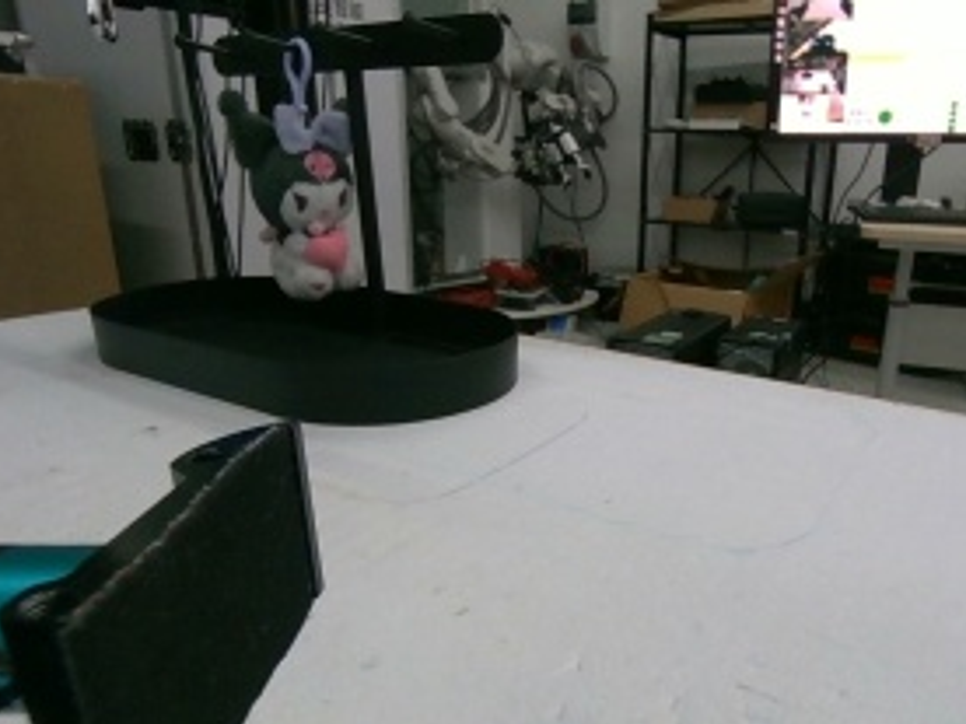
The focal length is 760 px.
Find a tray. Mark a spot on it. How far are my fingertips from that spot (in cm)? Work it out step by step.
Where the fingertips would meet: at (655, 462), depth ≈ 11.2 cm
Tray: at (299, 365), depth ≈ 36.6 cm
Forward = object depth - fingertip depth = 36.6 - 11.2 = 25.4 cm
Right of the fingertips ≈ -15.1 cm
Down from the fingertips ≈ -3.2 cm
Distance = √(forward² + right² + down²) = √(25.4² + (-15.1)² + (-3.2)²) = 29.7 cm
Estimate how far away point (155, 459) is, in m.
0.329
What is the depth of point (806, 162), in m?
2.865
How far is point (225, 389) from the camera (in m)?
0.396
